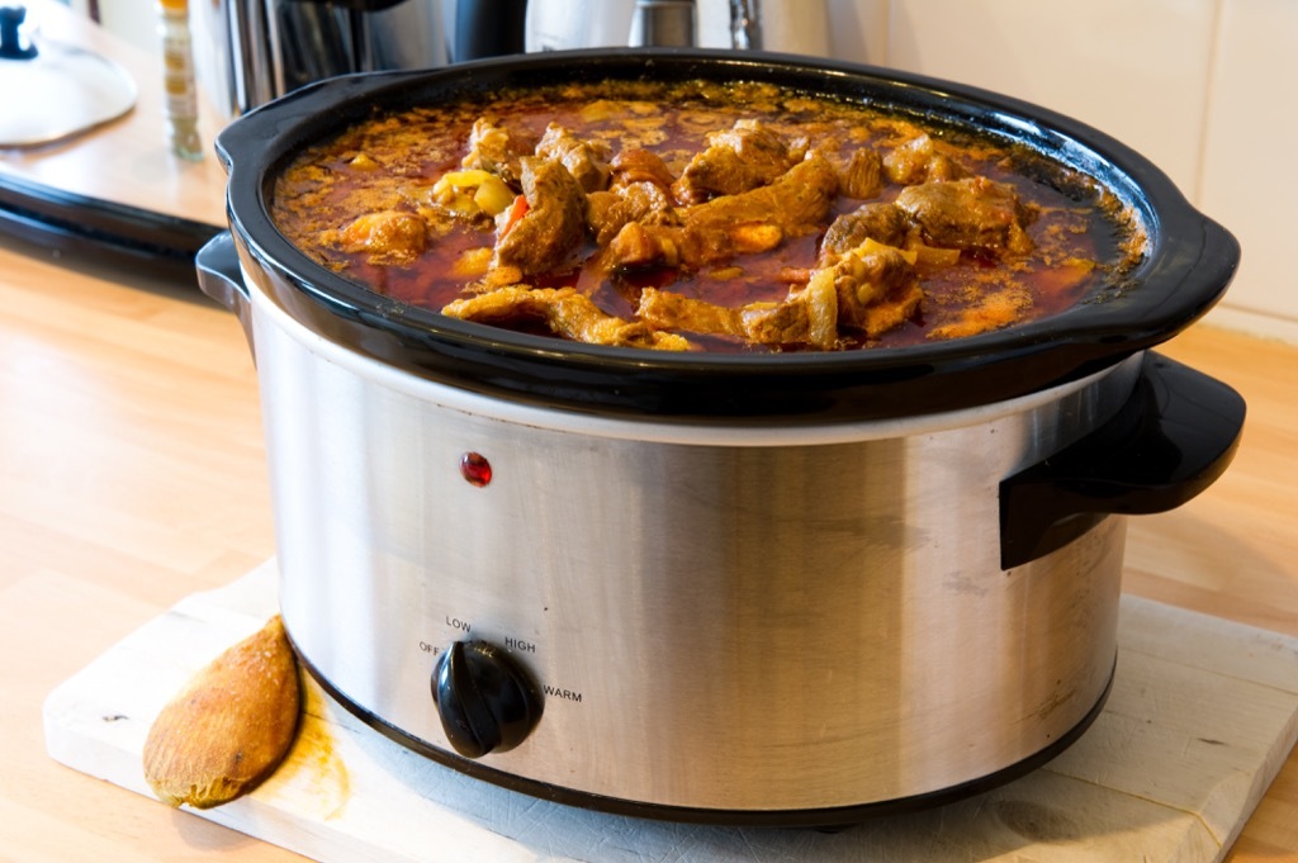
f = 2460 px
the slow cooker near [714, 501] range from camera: 32.2 inches.
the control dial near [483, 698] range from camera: 34.0 inches.
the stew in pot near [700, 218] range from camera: 37.2 inches.
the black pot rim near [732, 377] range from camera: 30.6 inches.
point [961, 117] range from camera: 41.7 inches.
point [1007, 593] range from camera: 34.0 inches.
